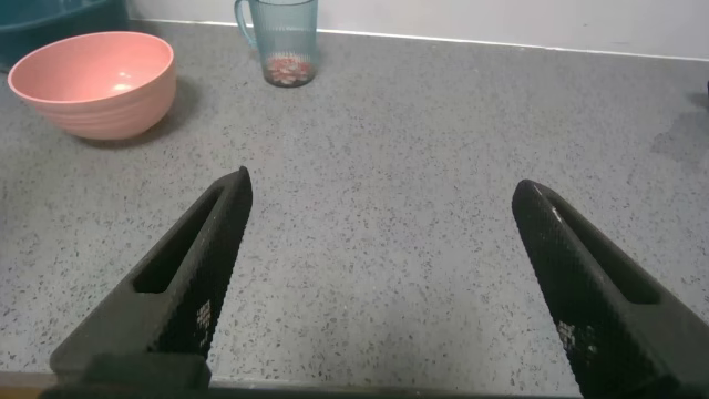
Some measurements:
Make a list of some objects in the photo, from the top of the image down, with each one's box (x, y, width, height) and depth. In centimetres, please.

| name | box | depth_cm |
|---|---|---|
| blue glass mug | [234, 0, 84, 88] | 42.3 |
| pink bowl | [8, 32, 168, 108] | 41.3 |

